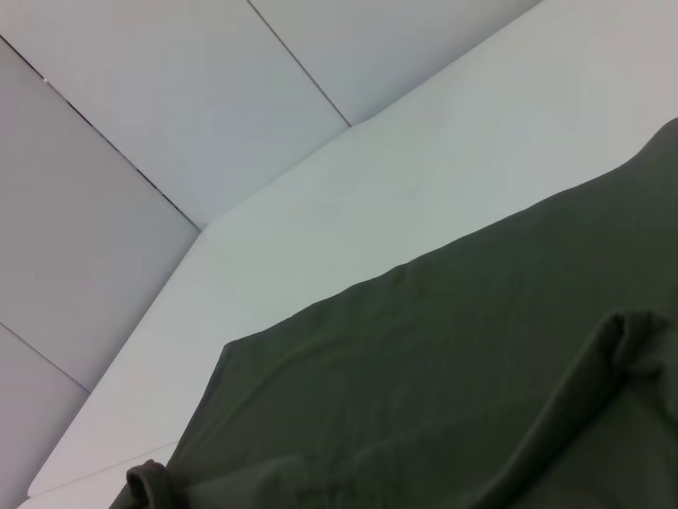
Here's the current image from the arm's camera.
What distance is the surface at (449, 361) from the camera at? Approximately 41.9 cm.
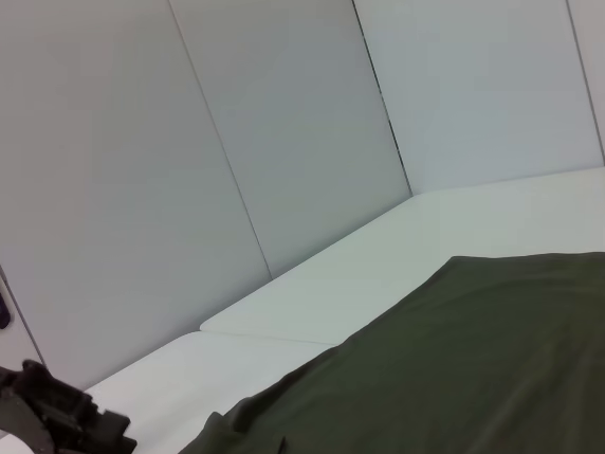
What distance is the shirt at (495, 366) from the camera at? Approximately 55.6 cm.
